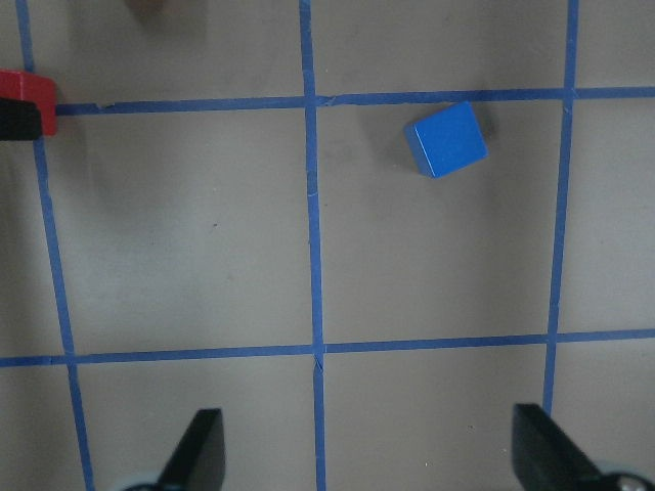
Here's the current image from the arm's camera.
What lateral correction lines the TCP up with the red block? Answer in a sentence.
The side offset from the fingertips to the red block works out to 25.4 cm left.
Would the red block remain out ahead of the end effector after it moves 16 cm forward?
Yes
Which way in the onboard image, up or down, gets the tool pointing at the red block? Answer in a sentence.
In this camera frame, the fingers aim at the red block once they move up.
